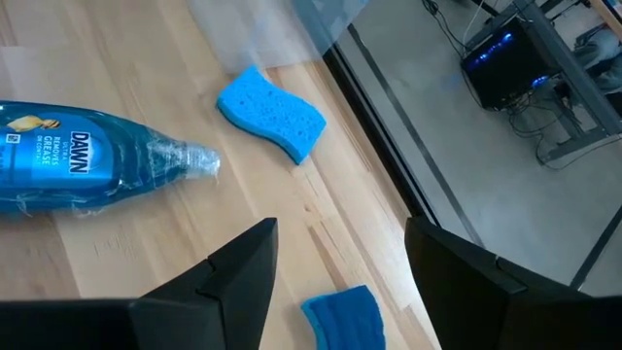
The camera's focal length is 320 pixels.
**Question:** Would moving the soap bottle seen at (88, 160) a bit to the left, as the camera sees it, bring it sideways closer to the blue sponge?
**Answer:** no

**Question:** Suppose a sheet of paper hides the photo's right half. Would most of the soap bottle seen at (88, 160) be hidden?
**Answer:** no

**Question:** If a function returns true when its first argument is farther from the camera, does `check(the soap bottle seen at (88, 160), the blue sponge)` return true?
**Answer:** no

